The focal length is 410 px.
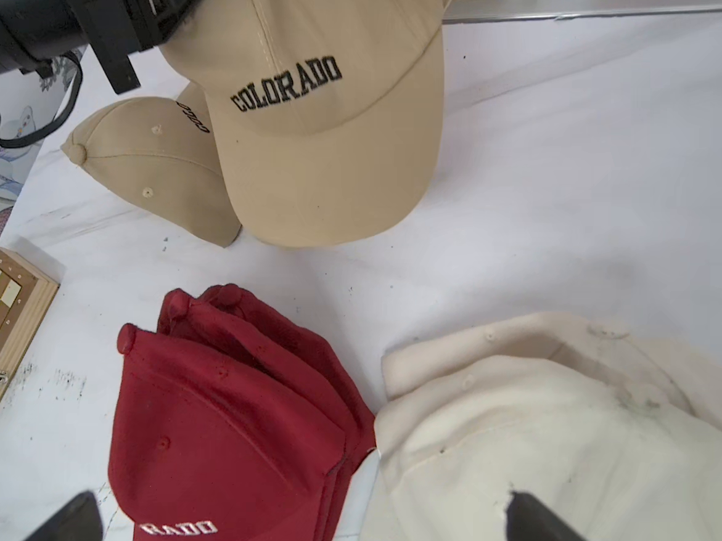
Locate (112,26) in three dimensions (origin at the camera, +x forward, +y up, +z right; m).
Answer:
(0.172, 0.101, -0.111)

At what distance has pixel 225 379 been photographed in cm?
22.3

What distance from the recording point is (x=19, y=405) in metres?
0.417

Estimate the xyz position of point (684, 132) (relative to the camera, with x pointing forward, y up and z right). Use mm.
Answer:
(319, 86, 214)

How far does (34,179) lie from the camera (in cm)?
52.5

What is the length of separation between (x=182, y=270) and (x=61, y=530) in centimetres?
35.6

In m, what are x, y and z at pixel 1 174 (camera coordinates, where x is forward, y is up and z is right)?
(0.552, 0.136, -0.539)

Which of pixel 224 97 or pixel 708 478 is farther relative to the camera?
pixel 224 97

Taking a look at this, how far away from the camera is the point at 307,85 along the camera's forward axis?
0.768 feet

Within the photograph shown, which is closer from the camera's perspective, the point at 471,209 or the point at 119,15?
the point at 119,15

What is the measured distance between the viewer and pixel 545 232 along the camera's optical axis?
32.1 centimetres

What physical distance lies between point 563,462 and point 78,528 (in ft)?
0.577

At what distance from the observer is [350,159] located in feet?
0.849

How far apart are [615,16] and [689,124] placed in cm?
10.5

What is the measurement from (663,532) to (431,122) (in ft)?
0.688

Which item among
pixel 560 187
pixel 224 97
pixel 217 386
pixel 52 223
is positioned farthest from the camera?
pixel 52 223

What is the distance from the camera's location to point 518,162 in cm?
34.2

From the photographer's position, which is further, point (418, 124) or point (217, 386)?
point (418, 124)

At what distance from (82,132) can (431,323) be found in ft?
1.093

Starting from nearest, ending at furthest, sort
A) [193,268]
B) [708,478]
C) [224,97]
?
1. [708,478]
2. [224,97]
3. [193,268]

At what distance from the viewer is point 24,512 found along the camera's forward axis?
0.375 meters

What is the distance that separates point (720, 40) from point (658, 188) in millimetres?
110

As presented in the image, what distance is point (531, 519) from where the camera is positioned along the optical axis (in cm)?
9.2
